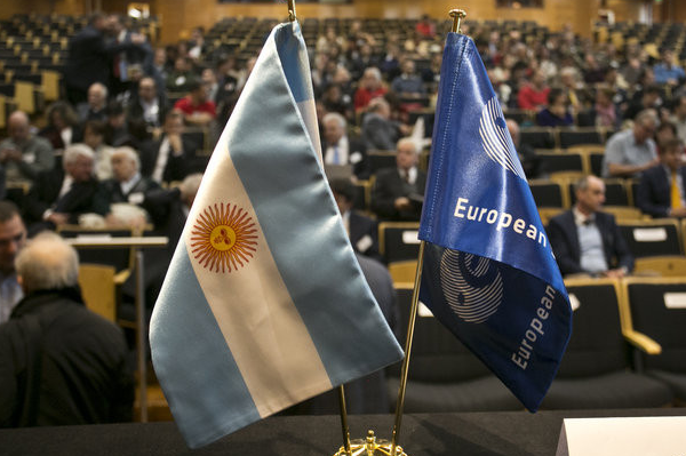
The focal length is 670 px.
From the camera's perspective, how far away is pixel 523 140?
21.6 ft

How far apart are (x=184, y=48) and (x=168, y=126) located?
21.8 ft

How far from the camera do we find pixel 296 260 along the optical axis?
2.86 ft

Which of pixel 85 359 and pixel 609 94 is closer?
pixel 85 359

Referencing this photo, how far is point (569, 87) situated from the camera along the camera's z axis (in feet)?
29.9

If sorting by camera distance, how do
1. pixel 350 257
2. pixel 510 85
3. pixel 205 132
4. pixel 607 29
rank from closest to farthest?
pixel 350 257, pixel 205 132, pixel 510 85, pixel 607 29

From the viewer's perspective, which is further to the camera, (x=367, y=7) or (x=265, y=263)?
(x=367, y=7)

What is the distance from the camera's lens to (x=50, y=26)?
48.9 feet

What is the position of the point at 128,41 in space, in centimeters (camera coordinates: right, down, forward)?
(-251, -219, 789)

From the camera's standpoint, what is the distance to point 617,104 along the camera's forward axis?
29.1 feet

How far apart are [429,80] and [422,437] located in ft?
32.8

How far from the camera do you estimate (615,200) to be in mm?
5150

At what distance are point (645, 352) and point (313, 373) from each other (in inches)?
98.2

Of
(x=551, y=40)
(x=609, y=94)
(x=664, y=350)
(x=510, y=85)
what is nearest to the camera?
(x=664, y=350)

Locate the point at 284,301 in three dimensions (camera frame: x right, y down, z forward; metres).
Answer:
(-0.08, 0.10, 0.88)

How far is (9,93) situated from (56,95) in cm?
138

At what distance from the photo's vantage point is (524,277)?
1042 mm

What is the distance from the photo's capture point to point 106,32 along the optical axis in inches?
299

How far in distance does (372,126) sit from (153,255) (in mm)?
3094

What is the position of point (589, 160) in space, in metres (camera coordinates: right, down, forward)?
(2.26, -0.62, 6.08)

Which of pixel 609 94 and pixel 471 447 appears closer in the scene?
pixel 471 447

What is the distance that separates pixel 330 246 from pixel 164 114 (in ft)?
21.8

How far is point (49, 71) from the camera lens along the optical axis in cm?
1064
